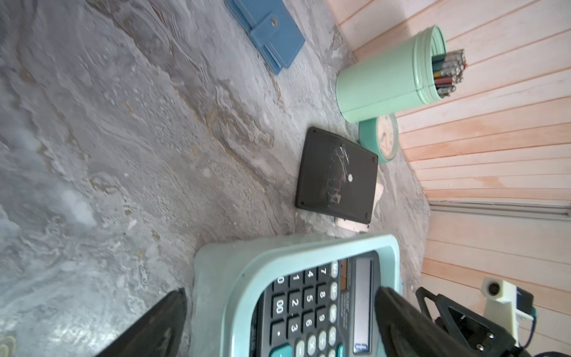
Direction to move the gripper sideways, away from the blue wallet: right.
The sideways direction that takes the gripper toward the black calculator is right.
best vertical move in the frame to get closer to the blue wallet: up
